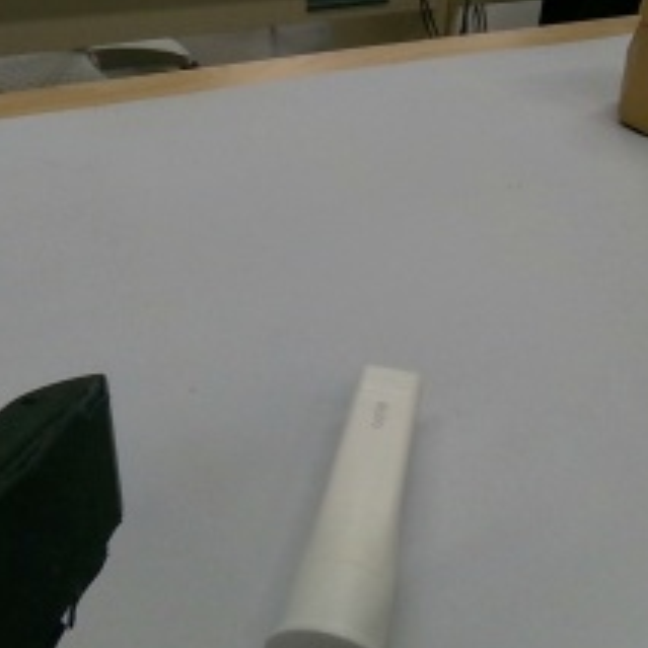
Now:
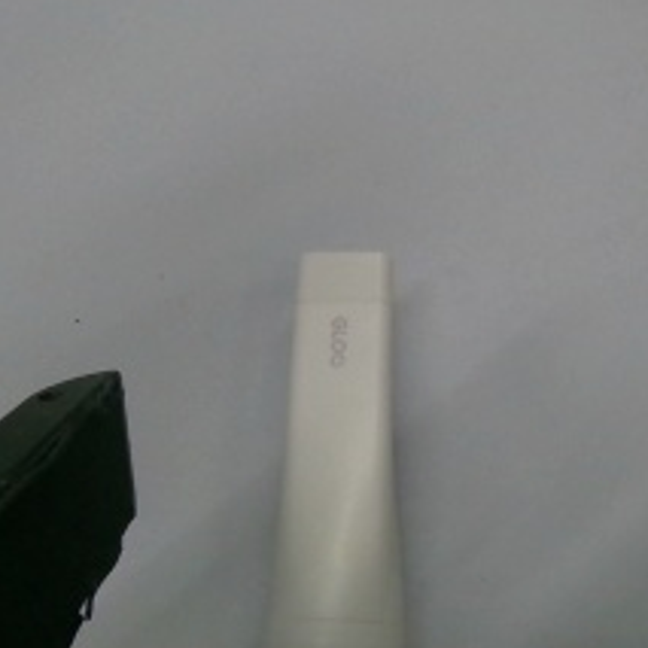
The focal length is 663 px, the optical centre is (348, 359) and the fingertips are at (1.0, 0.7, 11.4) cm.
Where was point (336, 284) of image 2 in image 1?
[384, 384]
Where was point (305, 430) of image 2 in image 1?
[348, 459]
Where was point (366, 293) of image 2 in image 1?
[404, 391]
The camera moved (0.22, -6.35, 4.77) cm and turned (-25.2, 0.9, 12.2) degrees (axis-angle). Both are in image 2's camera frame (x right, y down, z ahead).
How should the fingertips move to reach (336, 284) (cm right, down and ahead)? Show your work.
In image 1: (384, 384)
Lens distortion: small
Without the rotation = (384, 384) rotated by (25.2, -0.9, -12.2) degrees = (348, 71)
Parallax in y = 71 - 284 = -213 px
Pixels from centre = 71 - 359 = -288 px
Depth = (focal length * move down - pixels from centre * move ahead) / parallax = (663 * (-6.35) - (-288) * 4.77) / (-213) = (-4210.05 - (-1373.76)) / (-213) = -2836.29 / (-213) = 13.3 cm
Right of the camera = (x - centre x) * depth / focal length = (336 - 348) * 13.3 / 663 = -0.2 cm
Down from the camera = (y - centre y) * depth / focal length = (284 - 359) * 13.3 / 663 = -1.5 cm
Offset = (right, down, depth) - fingertips = (-0.2, -1.5, 13.3) - (1.0, 0.7, 11.4) = (-1.2, -2.2, 1.9) cm
Would closing now pinch that exact spot? no
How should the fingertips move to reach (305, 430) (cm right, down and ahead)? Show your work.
In image 1: (348, 459)
Lens distortion: small
Without the rotation = (348, 459) rotated by (25.2, -0.9, -12.2) degrees = (327, 162)
Parallax in y = 162 - 430 = -268 px
Pixels from centre = 162 - 359 = -197 px
Depth = (focal length * move down - pixels from centre * move ahead) / parallax = (663 * (-6.35) - (-197) * 4.77) / (-268) = (-4210.05 - (-939.69)) / (-268) = -3270.36 / (-268) = 12.2 cm
Right of the camera = (x - centre x) * depth / focal length = (305 - 348) * 12.2 / 663 = -0.8 cm
Down from the camera = (y - centre y) * depth / focal length = (430 - 359) * 12.2 / 663 = 1.3 cm
Offset = (right, down, depth) - fingertips = (-0.8, 1.3, 12.2) - (1.0, 0.7, 11.4) = (-1.8, 0.6, 0.8) cm
Would closing now pinch that exact spot? maybe
